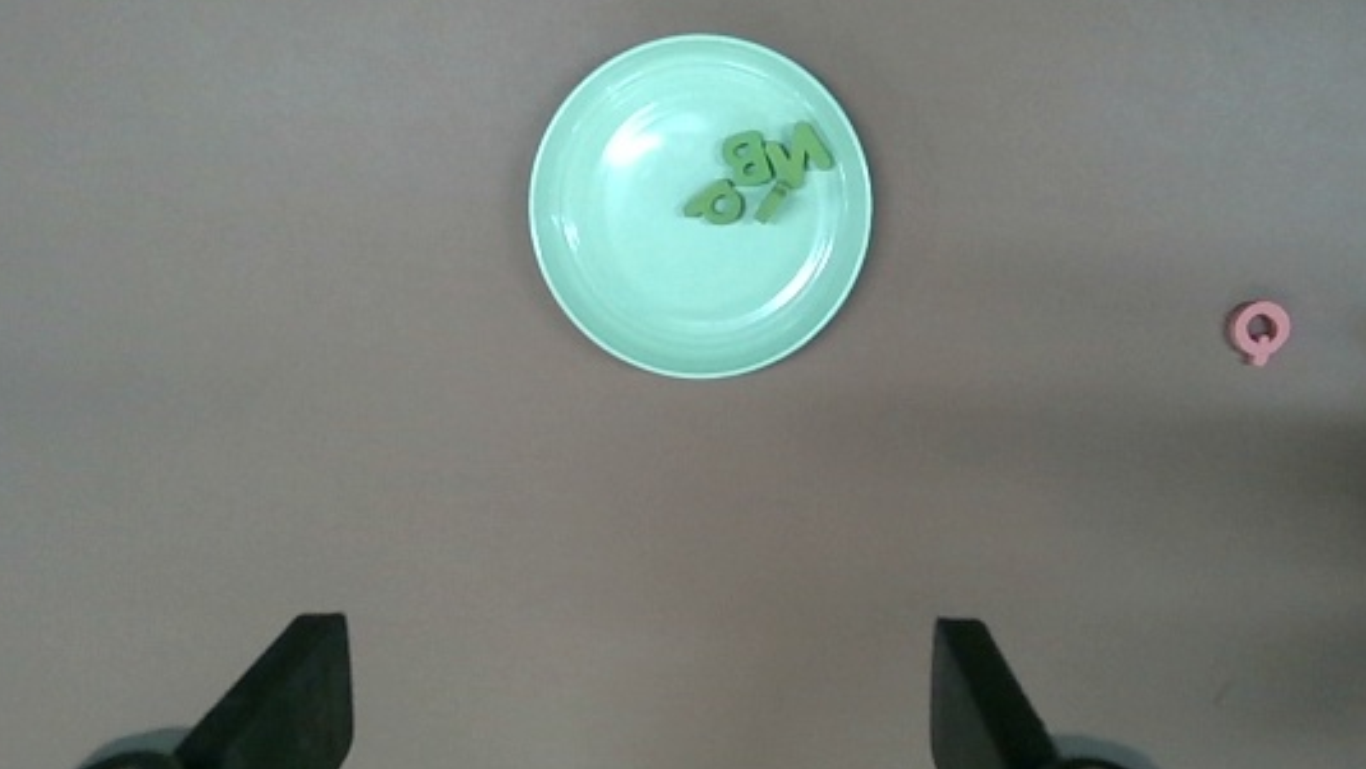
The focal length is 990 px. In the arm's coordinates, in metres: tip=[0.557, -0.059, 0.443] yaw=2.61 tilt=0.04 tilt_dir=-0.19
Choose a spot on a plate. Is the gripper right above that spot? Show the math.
Plate: at (721, 289)
Where the gripper would land: (717, 327)
Gap right in the picture ≈ 0.003 m
Gap up in the picture ≈ 0.023 m
Picture right, in the arm's axes = (cos(yaw), sin(yaw)) = (cos(2.61), sin(2.61)) = (-0.862, 0.507)
Picture up, in the arm's axes = (-sin(yaw), cos(yaw)) = (-0.507, -0.862)
Move = gap right × picture right + gap up × picture up = 0.003 × (-0.862, 0.507) + 0.023 × (-0.507, -0.862) = (-0.014, -0.018) m
Target = tip + move = (0.557, -0.059) + (-0.014, -0.018) = (0.543, -0.077) m
Length of the move = √((-0.014)² + (-0.018)²) = 0.023 m
Lined up (within 0.02 m)? 0.023 ≥ 0.02, so no
